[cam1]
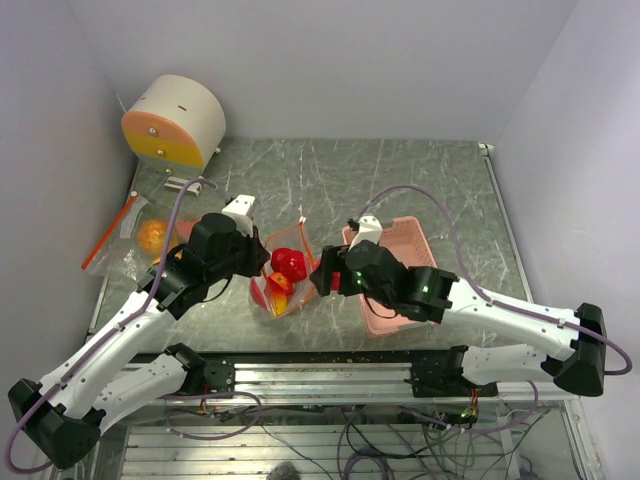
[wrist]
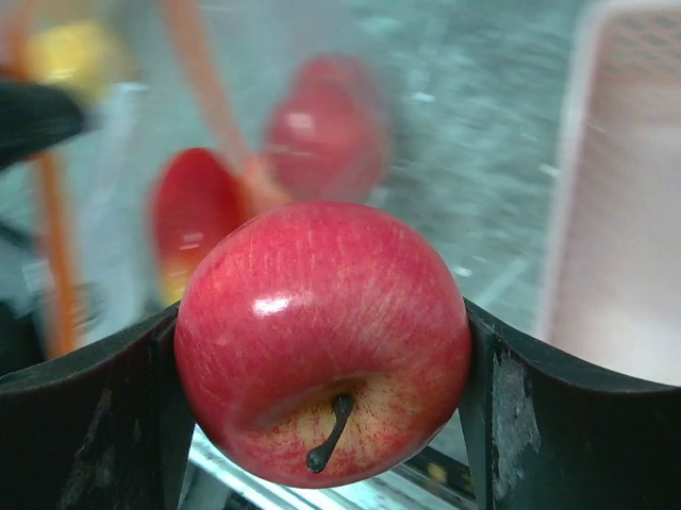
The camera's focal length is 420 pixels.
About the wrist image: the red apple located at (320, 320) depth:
91 mm
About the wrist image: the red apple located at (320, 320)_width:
74 mm
